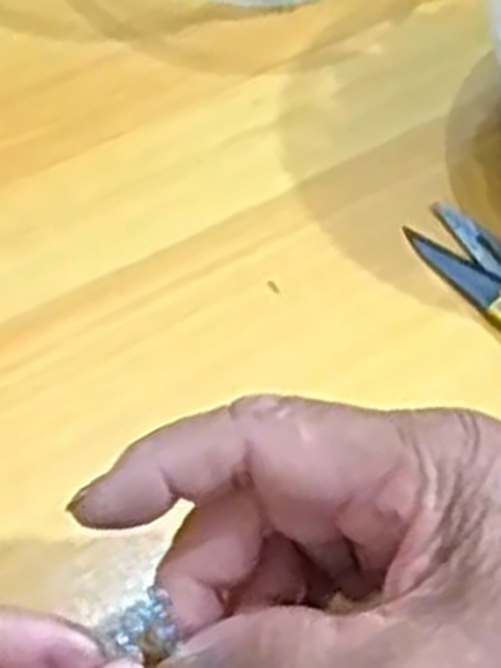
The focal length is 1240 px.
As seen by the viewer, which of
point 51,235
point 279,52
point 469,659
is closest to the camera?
point 469,659

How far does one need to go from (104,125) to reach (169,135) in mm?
22

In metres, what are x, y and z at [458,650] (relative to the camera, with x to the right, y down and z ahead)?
(0.041, 0.063, 0.244)

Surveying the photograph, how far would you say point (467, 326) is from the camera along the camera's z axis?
0.383m

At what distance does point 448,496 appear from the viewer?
0.251 metres

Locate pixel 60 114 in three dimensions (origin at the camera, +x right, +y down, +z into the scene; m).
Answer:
(-0.064, -0.074, 0.415)

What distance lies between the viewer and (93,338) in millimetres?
371

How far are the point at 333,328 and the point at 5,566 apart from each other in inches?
4.84

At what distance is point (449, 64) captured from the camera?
0.438m

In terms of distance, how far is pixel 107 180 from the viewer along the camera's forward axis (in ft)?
1.320

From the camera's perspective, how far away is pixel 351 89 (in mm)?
429

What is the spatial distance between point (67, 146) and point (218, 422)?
0.174m

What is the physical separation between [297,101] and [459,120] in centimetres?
5.6

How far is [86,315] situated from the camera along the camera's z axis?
375 mm

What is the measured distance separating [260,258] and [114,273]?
0.152ft

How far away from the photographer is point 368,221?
15.88 inches

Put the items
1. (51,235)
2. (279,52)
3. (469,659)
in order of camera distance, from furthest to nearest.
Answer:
(279,52) → (51,235) → (469,659)

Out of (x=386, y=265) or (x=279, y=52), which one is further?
(x=279, y=52)

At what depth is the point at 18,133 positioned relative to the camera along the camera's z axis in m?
0.410

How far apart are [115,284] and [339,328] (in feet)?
0.232

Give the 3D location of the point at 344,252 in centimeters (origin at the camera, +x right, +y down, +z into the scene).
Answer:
(3.0, -2.6, 39.7)

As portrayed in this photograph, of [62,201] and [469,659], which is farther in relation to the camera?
[62,201]
